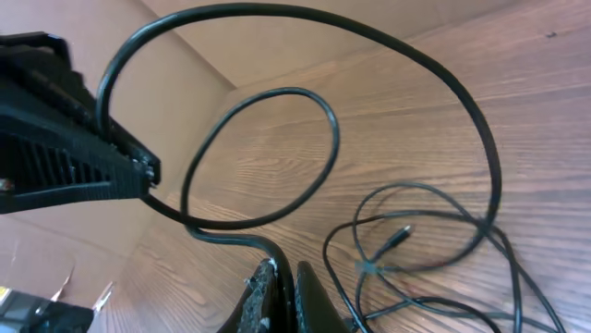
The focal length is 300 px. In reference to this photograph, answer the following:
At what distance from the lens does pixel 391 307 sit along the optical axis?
0.988 ft

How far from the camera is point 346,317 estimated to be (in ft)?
1.082

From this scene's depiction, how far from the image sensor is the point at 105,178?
132 mm

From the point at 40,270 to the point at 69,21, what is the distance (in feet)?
2.044

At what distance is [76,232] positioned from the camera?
79.3 centimetres

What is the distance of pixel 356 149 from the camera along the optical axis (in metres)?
0.458

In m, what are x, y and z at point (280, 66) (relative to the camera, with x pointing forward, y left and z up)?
(0.767, 0.032, 0.253)

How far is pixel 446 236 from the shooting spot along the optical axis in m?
0.304

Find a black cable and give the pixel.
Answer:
(223, 237)

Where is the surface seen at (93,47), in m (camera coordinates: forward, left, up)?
(0.764, 0.513, 0.302)

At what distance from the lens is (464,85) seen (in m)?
0.384

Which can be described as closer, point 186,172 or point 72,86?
point 72,86

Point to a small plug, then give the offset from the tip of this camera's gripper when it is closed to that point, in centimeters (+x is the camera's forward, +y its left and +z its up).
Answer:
[399,234], offset (24.0, -11.9, -4.3)

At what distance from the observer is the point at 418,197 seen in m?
0.347

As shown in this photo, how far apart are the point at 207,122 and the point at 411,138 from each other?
2.490 feet

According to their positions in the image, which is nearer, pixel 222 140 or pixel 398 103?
pixel 398 103

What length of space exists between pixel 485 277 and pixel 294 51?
1.926 feet

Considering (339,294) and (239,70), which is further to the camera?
(239,70)

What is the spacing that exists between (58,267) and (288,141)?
69.6 cm
